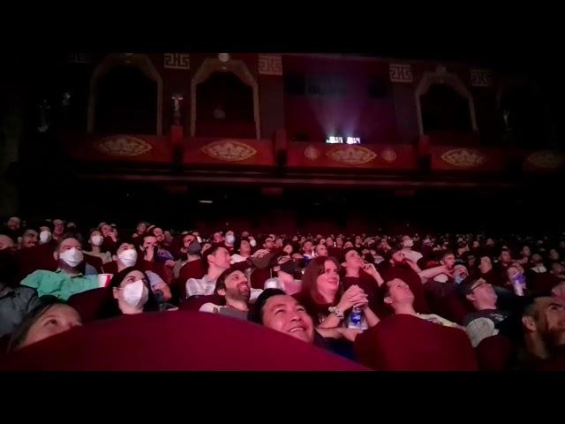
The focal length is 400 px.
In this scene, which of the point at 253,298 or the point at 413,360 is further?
the point at 253,298

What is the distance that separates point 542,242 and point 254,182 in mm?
4358

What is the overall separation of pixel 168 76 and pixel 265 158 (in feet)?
9.79

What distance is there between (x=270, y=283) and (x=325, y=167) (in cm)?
487

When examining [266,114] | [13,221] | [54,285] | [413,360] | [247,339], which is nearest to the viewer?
[247,339]

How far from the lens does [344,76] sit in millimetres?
9117

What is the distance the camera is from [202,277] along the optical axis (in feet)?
8.56

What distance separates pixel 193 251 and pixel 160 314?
93.4 inches

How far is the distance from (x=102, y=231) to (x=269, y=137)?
4.95 metres

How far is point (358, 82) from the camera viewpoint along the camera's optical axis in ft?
29.8

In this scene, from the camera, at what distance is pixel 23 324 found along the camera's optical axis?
127 centimetres

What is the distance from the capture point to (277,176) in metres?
6.86

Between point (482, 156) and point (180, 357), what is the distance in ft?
25.4

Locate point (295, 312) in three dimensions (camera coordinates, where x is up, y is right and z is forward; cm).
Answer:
(-37, 5, 150)

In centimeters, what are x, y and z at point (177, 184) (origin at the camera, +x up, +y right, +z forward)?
(45, -171, 652)

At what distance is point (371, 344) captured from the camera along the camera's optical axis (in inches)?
55.8

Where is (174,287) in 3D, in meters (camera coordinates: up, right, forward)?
(-0.52, -0.75, 2.77)

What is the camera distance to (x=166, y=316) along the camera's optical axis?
28.2 inches

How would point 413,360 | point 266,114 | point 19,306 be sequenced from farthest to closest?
point 266,114
point 19,306
point 413,360

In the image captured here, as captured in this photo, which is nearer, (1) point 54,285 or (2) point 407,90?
(1) point 54,285

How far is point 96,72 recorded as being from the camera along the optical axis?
7793 mm

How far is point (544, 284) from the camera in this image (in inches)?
120

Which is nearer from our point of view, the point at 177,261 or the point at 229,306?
the point at 229,306
